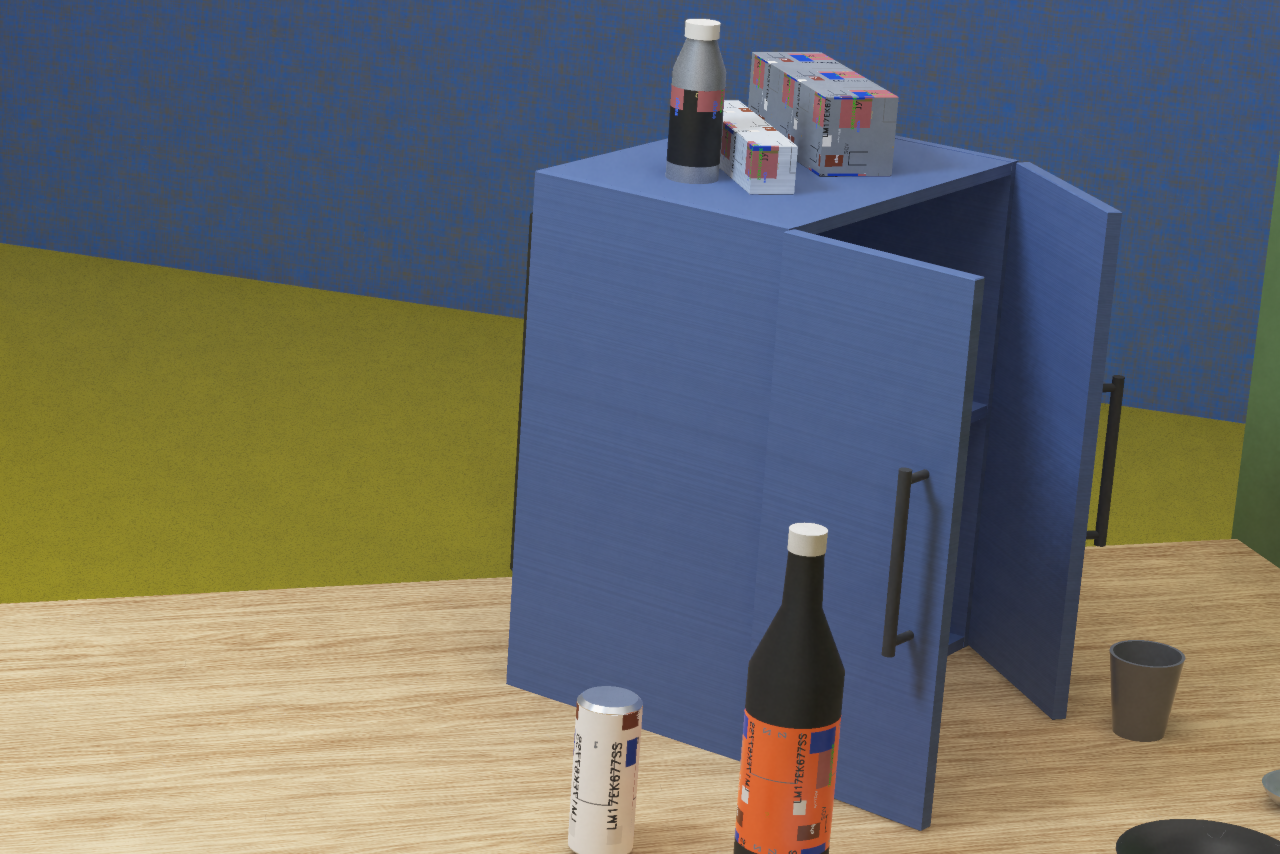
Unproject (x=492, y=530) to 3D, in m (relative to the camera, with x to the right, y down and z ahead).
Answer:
(-0.235, 0.165, 5.216)

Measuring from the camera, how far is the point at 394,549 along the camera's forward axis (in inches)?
200.81

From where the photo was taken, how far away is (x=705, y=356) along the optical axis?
109.58 inches

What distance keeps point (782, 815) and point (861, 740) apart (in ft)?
0.684

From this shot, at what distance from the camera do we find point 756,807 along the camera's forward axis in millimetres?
2569

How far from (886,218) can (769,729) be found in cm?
71.7

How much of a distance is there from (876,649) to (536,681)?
38.2cm

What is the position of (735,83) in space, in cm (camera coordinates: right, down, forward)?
(18.0, -64.7, 617.0)

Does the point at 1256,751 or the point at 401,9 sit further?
the point at 401,9

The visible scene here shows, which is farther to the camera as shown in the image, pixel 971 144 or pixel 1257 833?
pixel 971 144

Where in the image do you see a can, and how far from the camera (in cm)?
(605, 771), 261.1 cm

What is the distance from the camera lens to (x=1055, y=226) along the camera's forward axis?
9.654ft

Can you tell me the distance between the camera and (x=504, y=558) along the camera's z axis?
200.55 inches

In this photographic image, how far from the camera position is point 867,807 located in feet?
9.061

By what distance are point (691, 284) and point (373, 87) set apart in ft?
12.121

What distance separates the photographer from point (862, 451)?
269.3 cm

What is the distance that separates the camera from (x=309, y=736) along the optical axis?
2844 millimetres
